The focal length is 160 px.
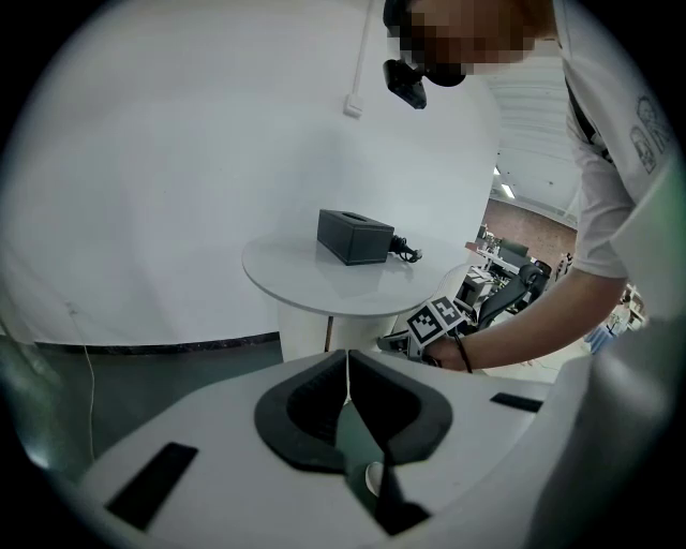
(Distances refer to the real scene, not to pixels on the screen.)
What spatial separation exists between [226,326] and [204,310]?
16.2 centimetres

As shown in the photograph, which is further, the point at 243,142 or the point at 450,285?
the point at 450,285

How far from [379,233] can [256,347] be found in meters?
1.031

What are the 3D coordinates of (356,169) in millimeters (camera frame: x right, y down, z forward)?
(62, -497, 703)

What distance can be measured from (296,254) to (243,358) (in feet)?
2.901

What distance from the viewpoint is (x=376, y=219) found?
35.05 inches

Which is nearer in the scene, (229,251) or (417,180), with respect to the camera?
(229,251)

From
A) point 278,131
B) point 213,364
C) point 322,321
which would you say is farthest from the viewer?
point 213,364

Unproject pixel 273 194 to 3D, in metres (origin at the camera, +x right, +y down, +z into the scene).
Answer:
(-0.289, -0.325, 0.604)

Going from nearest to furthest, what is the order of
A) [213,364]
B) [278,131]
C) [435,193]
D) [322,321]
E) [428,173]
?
[322,321] < [278,131] < [213,364] < [428,173] < [435,193]

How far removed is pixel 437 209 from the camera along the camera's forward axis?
1.096 metres

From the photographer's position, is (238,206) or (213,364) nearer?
(238,206)

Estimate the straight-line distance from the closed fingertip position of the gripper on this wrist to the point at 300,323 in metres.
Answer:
0.287

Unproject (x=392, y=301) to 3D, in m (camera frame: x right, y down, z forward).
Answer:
(0.084, 0.050, 0.267)

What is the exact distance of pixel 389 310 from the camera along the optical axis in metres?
0.245

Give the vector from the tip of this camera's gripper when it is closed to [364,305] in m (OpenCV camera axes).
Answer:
(0.026, -0.003, 0.139)

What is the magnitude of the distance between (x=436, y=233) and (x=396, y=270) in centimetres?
110.1

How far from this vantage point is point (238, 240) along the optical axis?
62.2 centimetres

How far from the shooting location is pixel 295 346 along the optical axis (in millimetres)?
438

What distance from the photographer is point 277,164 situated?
1.809 ft

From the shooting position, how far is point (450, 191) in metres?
1.077

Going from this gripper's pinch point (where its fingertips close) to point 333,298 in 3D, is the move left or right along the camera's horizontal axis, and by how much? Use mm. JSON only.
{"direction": "left", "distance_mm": 23}

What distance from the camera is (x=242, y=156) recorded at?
0.478 meters

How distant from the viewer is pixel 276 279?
0.273 m

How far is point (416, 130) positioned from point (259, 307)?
136.1 centimetres

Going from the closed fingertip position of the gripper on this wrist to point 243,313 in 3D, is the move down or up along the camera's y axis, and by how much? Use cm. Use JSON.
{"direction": "down", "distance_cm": 17.3}

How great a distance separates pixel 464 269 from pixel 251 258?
3.192ft
